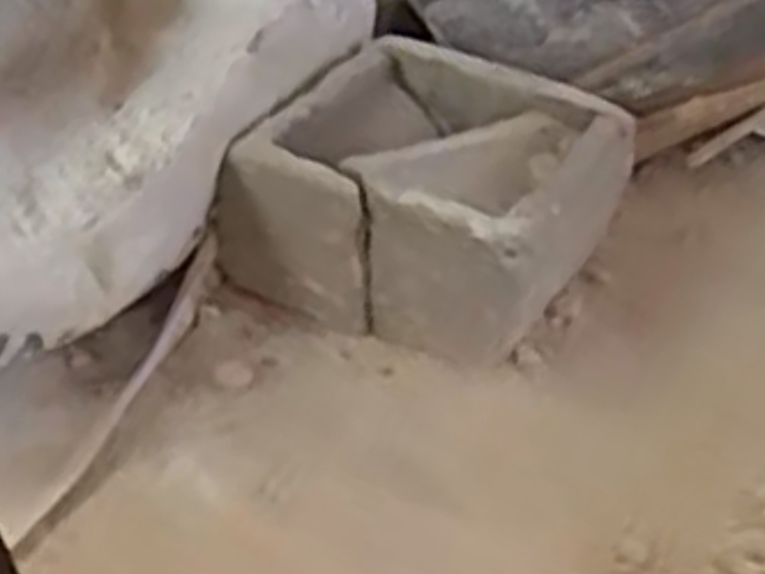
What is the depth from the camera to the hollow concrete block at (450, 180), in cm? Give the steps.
Edges: (235, 143), (592, 252)
Physical size parallel to the image plane ≈ 23.8 cm
Apparent size = sqrt((592 - 235)^2 + (252 - 143)^2) = 373 px
Focal length ≈ 1440 px
Depth = focal length * physical size / apparent size = 1440 * 23.8 / 373 = 91.9 cm
